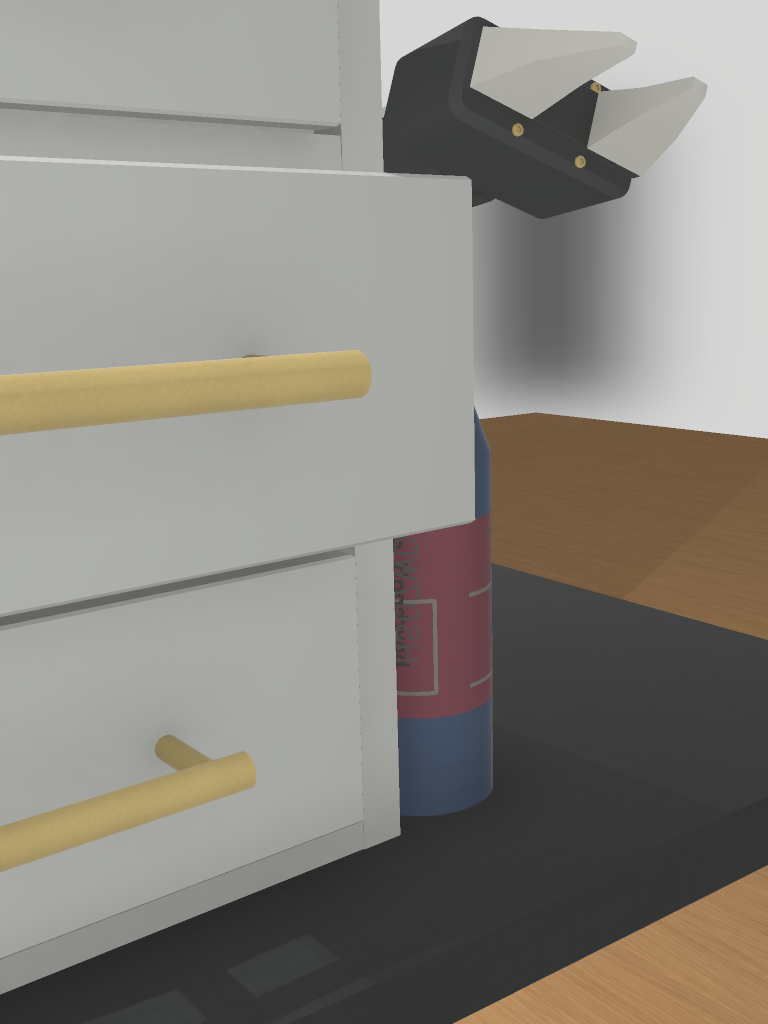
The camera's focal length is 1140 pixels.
Of the two, the point at (501,175) and the point at (329,688), the one nearest the camera is the point at (329,688).
Ranking the point at (496,543) and the point at (167,270) by depth, the farther comes out as the point at (496,543).
Looking at the point at (72,363) and the point at (379,53), the one further back is the point at (379,53).
